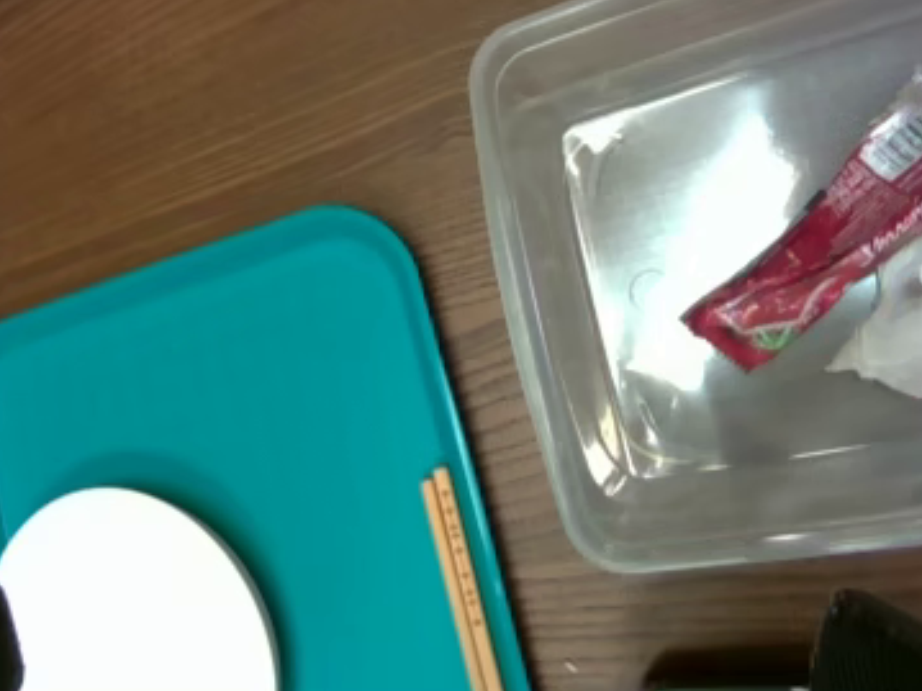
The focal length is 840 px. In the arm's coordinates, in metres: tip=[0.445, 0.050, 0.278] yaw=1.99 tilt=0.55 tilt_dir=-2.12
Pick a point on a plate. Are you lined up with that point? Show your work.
Plate: at (134, 635)
Going straight down, the gripper lands at: (628, 417)
Gap right in the picture: about -0.259 m
Gap up in the picture: about -0.127 m
Picture right, in the arm's axes = (cos(yaw), sin(yaw)) = (cos(1.99), sin(1.99)) = (-0.407, 0.913)
Picture up, in the arm's axes = (-sin(yaw), cos(yaw)) = (-0.913, -0.407)
Move = gap right * picture right + gap up * picture up = -0.259 * (-0.407, 0.913) + (-0.127) * (-0.913, -0.407) = (0.221, -0.185) m
New position = tip + move = (0.445, 0.050) + (0.221, -0.185) = (0.666, -0.135) m
Distance to move = sqrt(0.221^2 + (-0.185)^2) = 0.288 m
Lined up (within 0.02 m)? 0.288 >= 0.02, so no
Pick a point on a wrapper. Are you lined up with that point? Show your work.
Wrapper: at (841, 227)
Going straight down, the gripper lands at: (628, 417)
Gap right in the picture: about 0.081 m
Gap up in the picture: about 0.076 m
Picture right, in the arm's axes = (cos(yaw), sin(yaw)) = (cos(1.99), sin(1.99)) = (-0.407, 0.913)
Picture up, in the arm's axes = (-sin(yaw), cos(yaw)) = (-0.913, -0.407)
Move = gap right * picture right + gap up * picture up = 0.081 * (-0.407, 0.913) + 0.076 * (-0.913, -0.407) = (-0.102, 0.043) m
New position = tip + move = (0.445, 0.050) + (-0.102, 0.043) = (0.343, 0.093) m
Distance to move = sqrt((-0.102)^2 + 0.043^2) = 0.111 m
Lined up (within 0.02 m)? 0.111 >= 0.02, so no
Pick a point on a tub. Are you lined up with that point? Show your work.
Tub: at (535, 381)
Going straight down, the gripper lands at: (628, 417)
Gap right in the picture: about -0.021 m
Gap up in the picture: about 0.019 m
Picture right, in the arm's axes = (cos(yaw), sin(yaw)) = (cos(1.99), sin(1.99)) = (-0.407, 0.913)
Picture up, in the arm's axes = (-sin(yaw), cos(yaw)) = (-0.913, -0.407)
Move = gap right * picture right + gap up * picture up = -0.021 * (-0.407, 0.913) + 0.019 * (-0.913, -0.407) = (-0.009, -0.027) m
New position = tip + move = (0.445, 0.050) + (-0.009, -0.027) = (0.436, 0.023) m
Distance to move = sqrt((-0.009)^2 + (-0.027)^2) = 0.028 m
Lined up (within 0.02 m)? 0.028 >= 0.02, so no
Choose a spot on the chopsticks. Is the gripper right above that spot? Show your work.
Chopsticks: at (466, 612)
Going straight down, the gripper lands at: (628, 417)
Gap right in the picture: about -0.072 m
Gap up in the picture: about -0.092 m
Picture right, in the arm's axes = (cos(yaw), sin(yaw)) = (cos(1.99), sin(1.99)) = (-0.407, 0.913)
Picture up, in the arm's axes = (-sin(yaw), cos(yaw)) = (-0.913, -0.407)
Move = gap right * picture right + gap up * picture up = -0.072 * (-0.407, 0.913) + (-0.092) * (-0.913, -0.407) = (0.113, -0.028) m
New position = tip + move = (0.445, 0.050) + (0.113, -0.028) = (0.558, 0.022) m
Distance to move = sqrt(0.113^2 + (-0.028)^2) = 0.116 m
Lined up (within 0.02 m)? 0.116 >= 0.02, so no
